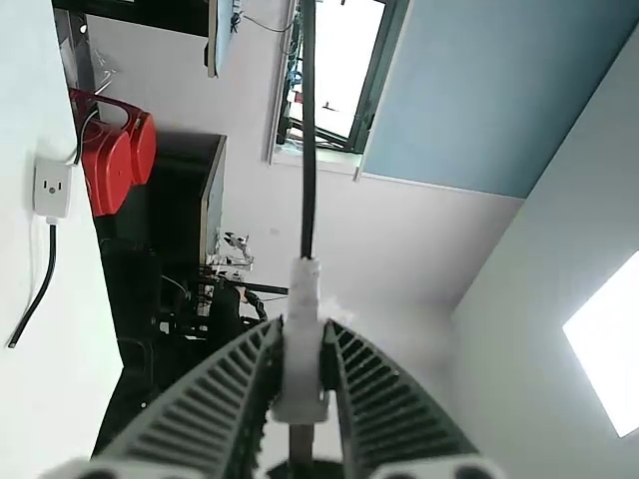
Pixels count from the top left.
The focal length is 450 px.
Operator: Pixel x=217, y=130 — depth? Reply in plain English.
Robot: It's about 205 cm away.
Operator: Between pixel x=391, y=249 and pixel x=225, y=383, which is at greater depth? Reply in plain English.
Robot: Pixel x=391, y=249 is the more distant one.
Operator: Give me the range from the camera to pixel x=522, y=104. Reply in plain English.
Robot: About 202 cm from the camera.
Operator: distance camera pixel x=252, y=129
Reply in plain English.
Robot: About 206 cm.
Operator: Of pixel x=474, y=159 and pixel x=421, y=333, which lies nearer to the camera? Reply in plain English.
Robot: The nearer one is pixel x=474, y=159.
